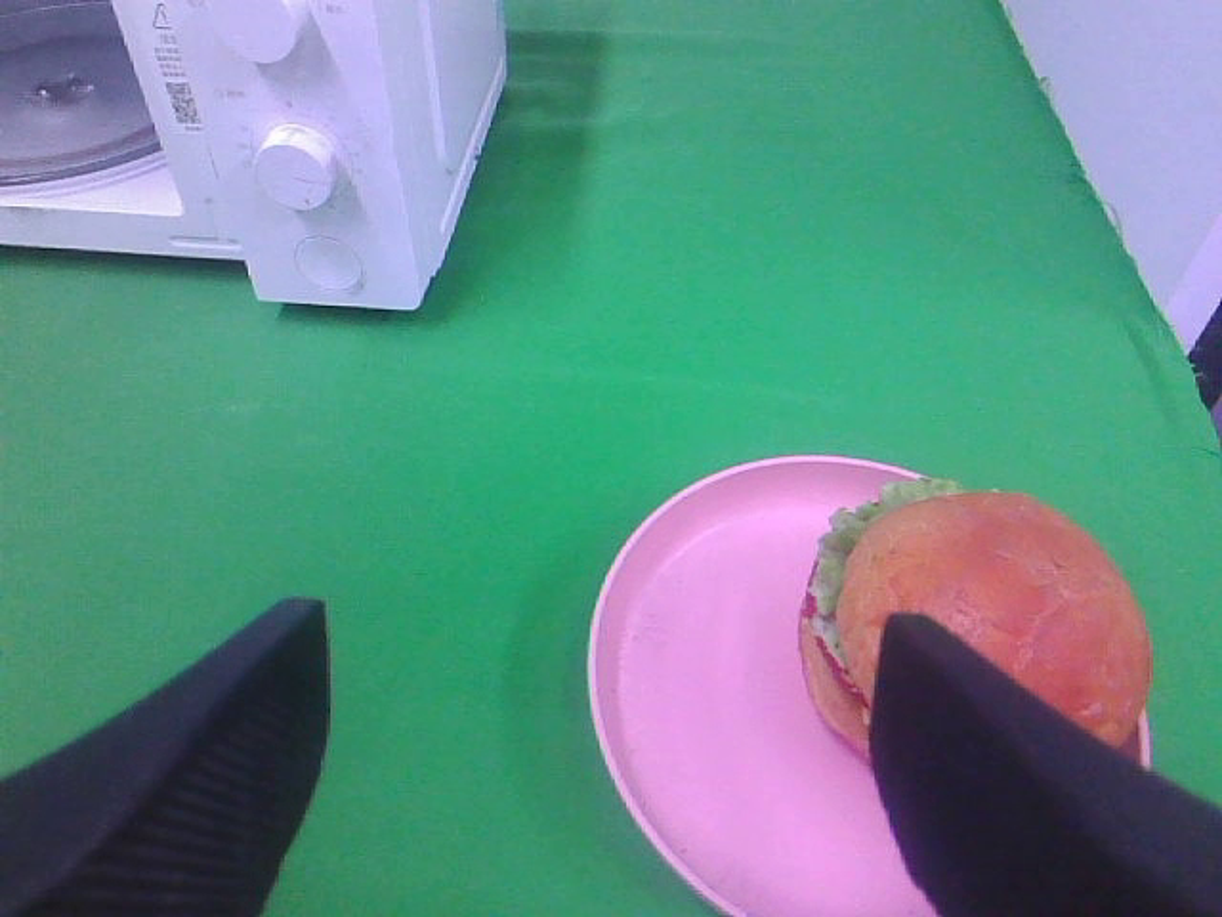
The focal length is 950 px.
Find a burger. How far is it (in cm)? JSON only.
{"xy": [986, 562], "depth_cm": 29.9}
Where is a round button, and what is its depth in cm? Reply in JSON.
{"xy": [329, 262], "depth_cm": 51.4}
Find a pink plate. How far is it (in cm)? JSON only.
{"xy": [732, 774], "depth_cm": 35.6}
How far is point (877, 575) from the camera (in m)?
0.32
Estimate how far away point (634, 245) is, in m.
0.60
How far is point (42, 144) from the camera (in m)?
0.55
